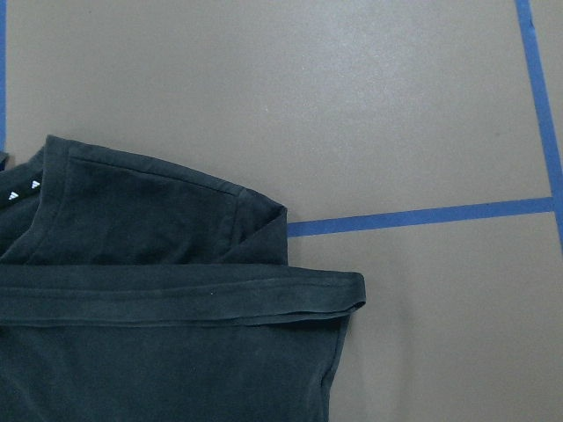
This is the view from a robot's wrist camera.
which is deeper point (150, 361) or point (223, 16)
Reply in plain English.
In this photo, of point (150, 361) and point (223, 16), the more distant one is point (223, 16).
How far does point (481, 401) lie from the point of view of this shot? Reply in plain English.
Relative to the camera, point (481, 401) sits at a depth of 26.0 centimeters.
Point (150, 361) is how far from point (223, 16)? Reply in plain English.
In the real scene, point (223, 16) and point (150, 361) are separated by 25.4 centimeters, point to point.
Between point (3, 147) and point (481, 401), what's the distance? Reply in plain English.
The direct distance between point (3, 147) and point (481, 401) works out to 38.0 centimeters.
